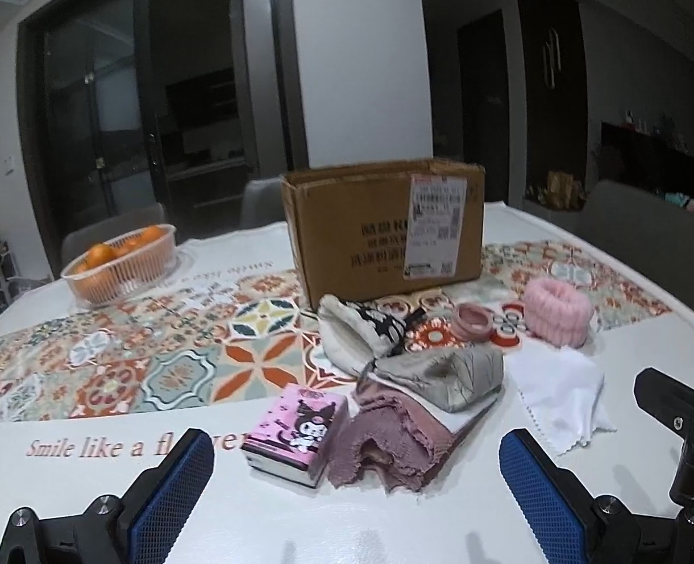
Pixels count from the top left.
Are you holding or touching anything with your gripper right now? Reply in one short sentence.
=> No, my gripper is open and empty.
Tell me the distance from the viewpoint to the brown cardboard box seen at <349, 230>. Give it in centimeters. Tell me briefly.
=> Around 37.8 centimetres.
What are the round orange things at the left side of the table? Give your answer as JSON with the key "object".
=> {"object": "orange fruits"}
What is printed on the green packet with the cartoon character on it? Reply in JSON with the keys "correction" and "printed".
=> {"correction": "The packet with the cartoon character is pink, not green.", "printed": "a black and white cartoon character"}
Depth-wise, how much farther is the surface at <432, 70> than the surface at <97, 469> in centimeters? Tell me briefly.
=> Approximately 299.9 centimetres.
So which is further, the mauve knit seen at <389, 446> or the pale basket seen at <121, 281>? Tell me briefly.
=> The pale basket, by depth.
